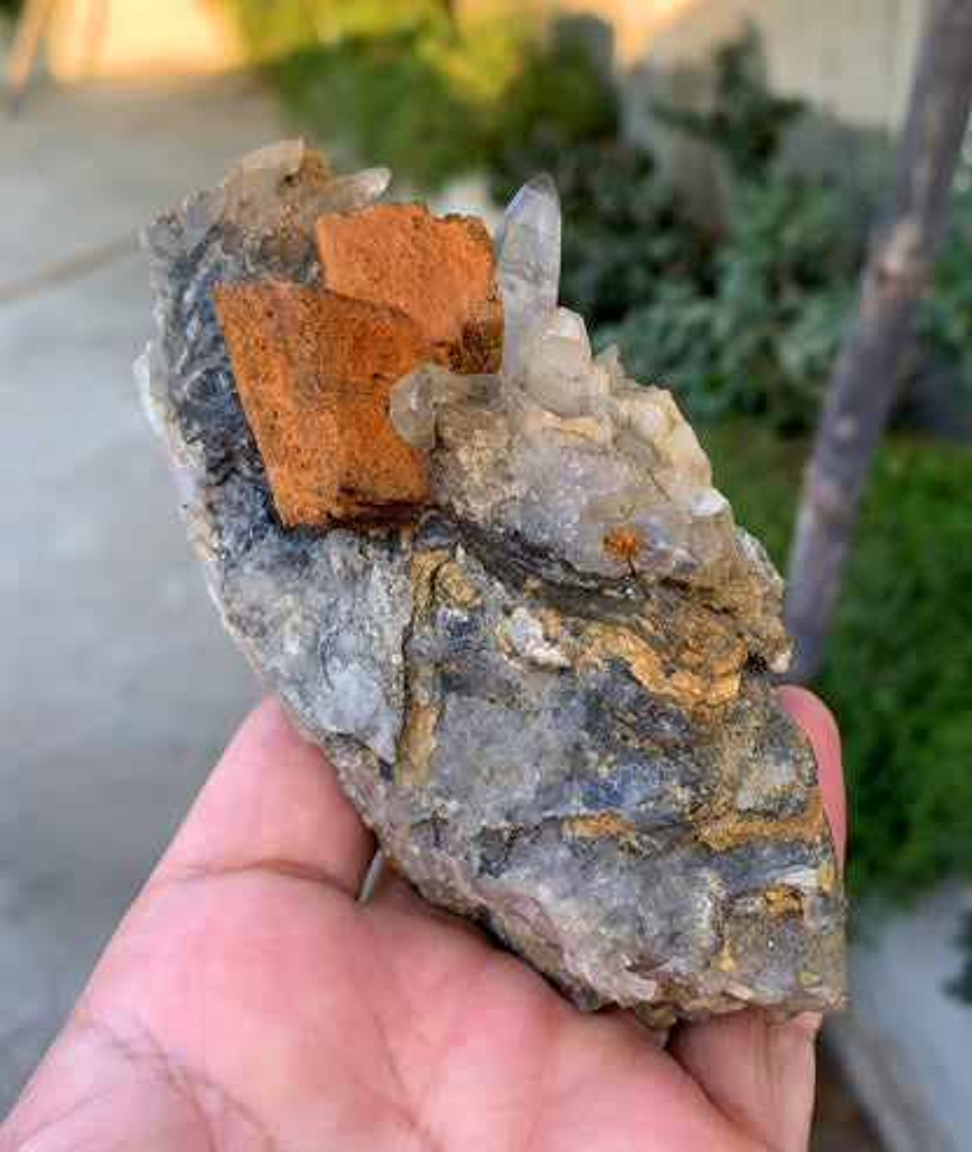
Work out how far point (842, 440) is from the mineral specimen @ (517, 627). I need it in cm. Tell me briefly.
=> Straight line: 9.4 cm.
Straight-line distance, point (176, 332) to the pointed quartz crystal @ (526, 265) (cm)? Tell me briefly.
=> ~4.5 cm
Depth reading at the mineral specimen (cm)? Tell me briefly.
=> It's 20.3 cm away.
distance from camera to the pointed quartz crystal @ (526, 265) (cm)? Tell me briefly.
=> Close to 21.7 cm.
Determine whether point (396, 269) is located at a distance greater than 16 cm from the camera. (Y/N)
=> Y
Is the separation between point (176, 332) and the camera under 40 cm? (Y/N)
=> Y
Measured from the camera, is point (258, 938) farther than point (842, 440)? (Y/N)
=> N
